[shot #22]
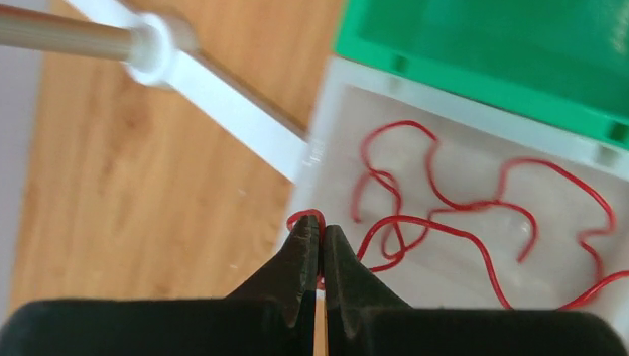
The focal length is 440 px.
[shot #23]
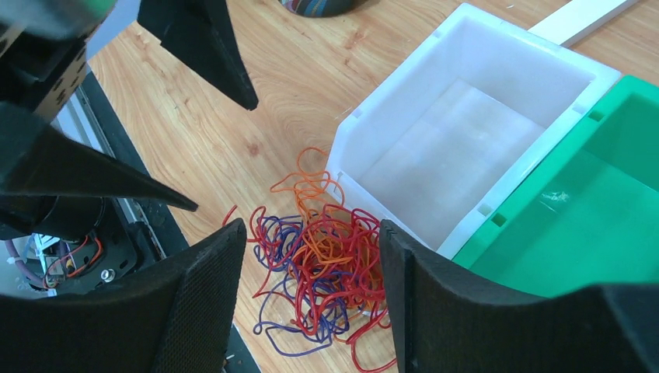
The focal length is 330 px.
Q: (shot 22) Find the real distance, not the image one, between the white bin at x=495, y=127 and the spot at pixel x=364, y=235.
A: 141 millimetres
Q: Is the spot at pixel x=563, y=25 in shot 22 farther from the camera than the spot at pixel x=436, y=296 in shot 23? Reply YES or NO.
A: YES
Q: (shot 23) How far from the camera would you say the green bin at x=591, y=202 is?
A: 255 millimetres
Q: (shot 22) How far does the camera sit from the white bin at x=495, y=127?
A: 176 millimetres
